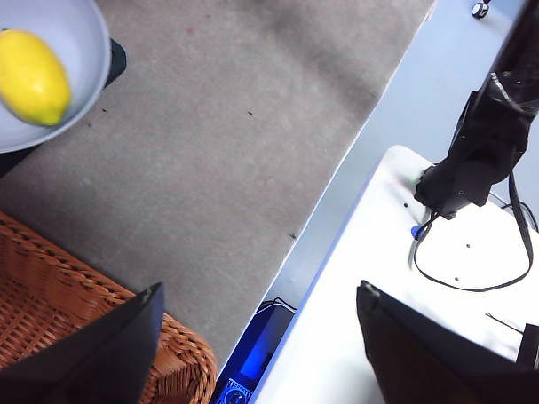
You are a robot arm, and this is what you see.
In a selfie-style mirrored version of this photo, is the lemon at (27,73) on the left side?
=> no
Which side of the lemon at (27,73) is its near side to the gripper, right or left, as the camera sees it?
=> right
